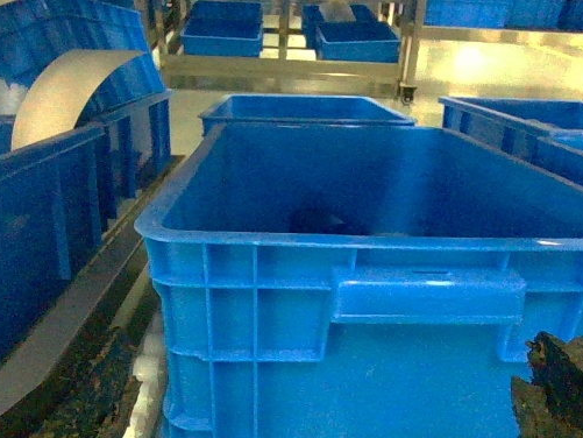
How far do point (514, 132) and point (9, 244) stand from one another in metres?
0.688

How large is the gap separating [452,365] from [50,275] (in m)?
0.410

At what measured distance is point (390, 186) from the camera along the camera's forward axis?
672 millimetres

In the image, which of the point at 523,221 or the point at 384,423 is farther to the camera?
the point at 523,221

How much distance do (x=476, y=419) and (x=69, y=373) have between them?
11.57 inches

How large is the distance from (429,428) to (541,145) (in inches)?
17.95

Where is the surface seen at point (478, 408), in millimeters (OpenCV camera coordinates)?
(122, 123, 298)

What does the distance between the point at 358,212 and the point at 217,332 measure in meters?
0.444

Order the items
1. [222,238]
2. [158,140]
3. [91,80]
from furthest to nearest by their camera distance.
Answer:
[158,140], [91,80], [222,238]

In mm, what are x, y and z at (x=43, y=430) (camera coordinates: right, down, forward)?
(-38, 32, 70)

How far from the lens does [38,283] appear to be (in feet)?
1.534

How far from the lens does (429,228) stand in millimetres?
654

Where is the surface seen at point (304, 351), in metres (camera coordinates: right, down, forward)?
(0.008, 0.079, 0.275)

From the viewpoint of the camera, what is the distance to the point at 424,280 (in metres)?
0.245

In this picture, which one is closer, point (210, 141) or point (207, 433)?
point (207, 433)

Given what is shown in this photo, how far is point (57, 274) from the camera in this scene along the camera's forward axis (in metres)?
0.509

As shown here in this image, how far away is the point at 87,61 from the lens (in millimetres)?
594

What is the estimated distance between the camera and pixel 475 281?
9.71 inches

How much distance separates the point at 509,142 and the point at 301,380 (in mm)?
617

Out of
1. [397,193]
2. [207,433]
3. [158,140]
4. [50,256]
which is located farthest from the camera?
[158,140]

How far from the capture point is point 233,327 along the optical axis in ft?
0.878

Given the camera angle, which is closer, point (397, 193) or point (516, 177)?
point (516, 177)

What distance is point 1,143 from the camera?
1.982ft
